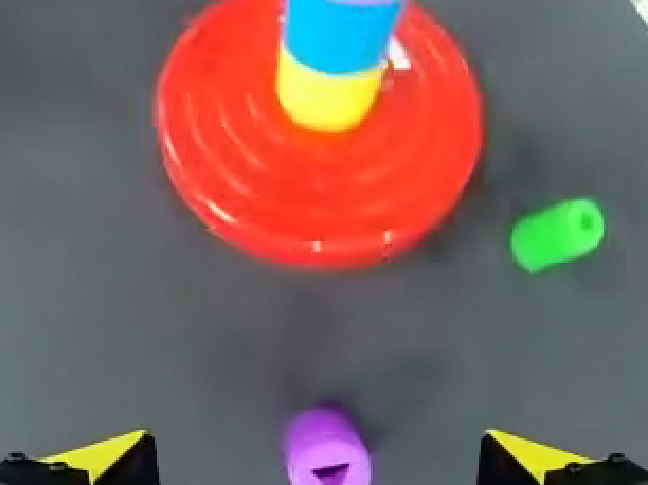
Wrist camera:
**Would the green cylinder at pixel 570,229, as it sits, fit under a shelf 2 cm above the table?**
no

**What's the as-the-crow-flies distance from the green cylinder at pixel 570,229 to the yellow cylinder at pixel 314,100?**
around 12.9 cm

